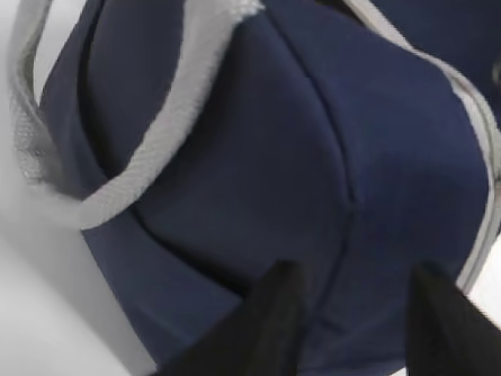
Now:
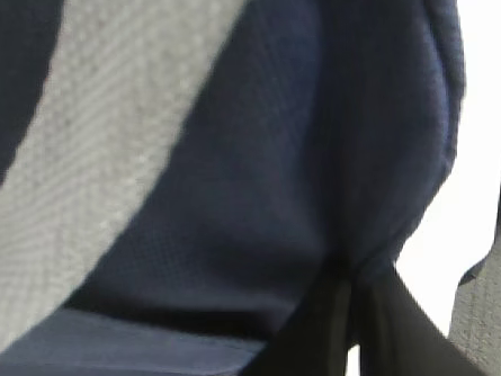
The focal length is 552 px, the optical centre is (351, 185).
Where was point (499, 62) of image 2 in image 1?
out of view
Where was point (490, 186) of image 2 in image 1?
out of view
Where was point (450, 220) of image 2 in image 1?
out of view
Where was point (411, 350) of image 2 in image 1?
on the gripper
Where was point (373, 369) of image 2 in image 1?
on the gripper
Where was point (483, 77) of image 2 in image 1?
out of view
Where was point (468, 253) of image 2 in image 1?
out of view
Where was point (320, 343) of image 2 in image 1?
on the gripper
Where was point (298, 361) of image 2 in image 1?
on the gripper
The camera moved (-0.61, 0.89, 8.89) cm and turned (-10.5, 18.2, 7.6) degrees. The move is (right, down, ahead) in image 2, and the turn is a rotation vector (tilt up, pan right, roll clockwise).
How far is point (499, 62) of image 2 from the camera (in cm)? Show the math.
Match in image 1: out of view, so can't triangulate
Estimated depth ~ 50.7 cm
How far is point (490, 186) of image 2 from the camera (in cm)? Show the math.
Match in image 1: out of view, so can't triangulate
Estimated depth ~ 40.4 cm
